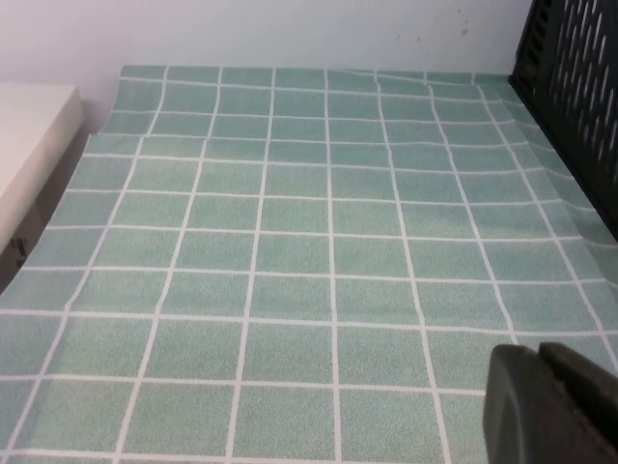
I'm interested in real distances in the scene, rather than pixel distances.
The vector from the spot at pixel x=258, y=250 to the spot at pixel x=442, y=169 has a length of 17.2cm.
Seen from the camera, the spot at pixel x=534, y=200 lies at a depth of 42.9cm.
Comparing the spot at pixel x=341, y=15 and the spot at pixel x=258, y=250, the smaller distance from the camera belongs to the spot at pixel x=258, y=250.
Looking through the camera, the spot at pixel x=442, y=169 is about 46.2cm away.
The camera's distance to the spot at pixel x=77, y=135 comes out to 57.9cm.
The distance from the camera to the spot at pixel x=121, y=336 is 32.0cm.
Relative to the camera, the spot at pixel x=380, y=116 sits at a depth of 52.7cm.
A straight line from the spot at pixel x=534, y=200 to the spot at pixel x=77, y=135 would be 42.5cm long.
